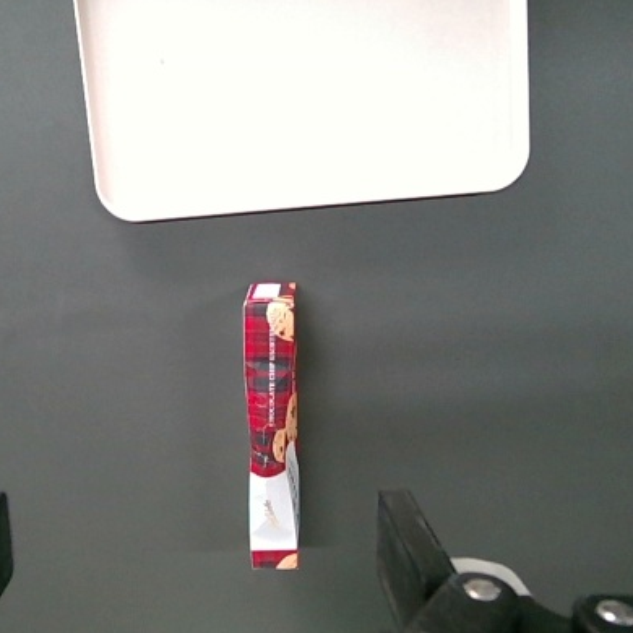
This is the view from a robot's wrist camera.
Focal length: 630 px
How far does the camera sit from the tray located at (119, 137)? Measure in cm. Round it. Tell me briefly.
I'd say 54 centimetres.

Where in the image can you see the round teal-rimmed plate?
I don't see a round teal-rimmed plate.

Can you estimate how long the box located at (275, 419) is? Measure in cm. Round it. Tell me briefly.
Best guess, 24 centimetres.

